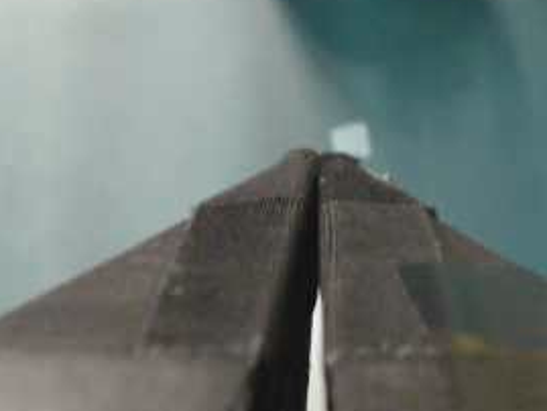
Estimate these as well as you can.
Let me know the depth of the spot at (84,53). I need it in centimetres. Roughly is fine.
46 centimetres
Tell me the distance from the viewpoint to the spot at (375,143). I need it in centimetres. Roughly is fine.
42 centimetres
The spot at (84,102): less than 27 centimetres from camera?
no
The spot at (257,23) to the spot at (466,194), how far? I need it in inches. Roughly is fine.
4 inches
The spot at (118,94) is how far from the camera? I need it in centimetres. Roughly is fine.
45 centimetres
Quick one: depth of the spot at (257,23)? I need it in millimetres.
461 millimetres
